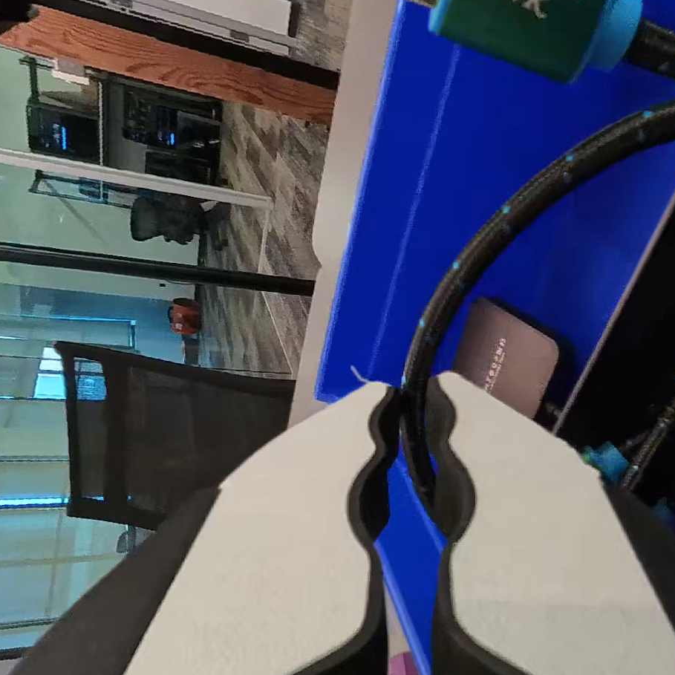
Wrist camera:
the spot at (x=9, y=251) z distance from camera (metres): 1.70
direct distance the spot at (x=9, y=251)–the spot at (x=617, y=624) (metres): 1.86
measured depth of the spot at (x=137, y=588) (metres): 0.08
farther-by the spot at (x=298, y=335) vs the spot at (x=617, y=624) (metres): 3.42
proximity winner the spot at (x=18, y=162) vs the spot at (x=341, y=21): spot at (x=341, y=21)
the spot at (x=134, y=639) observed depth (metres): 0.07
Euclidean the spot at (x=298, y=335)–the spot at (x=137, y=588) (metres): 3.41
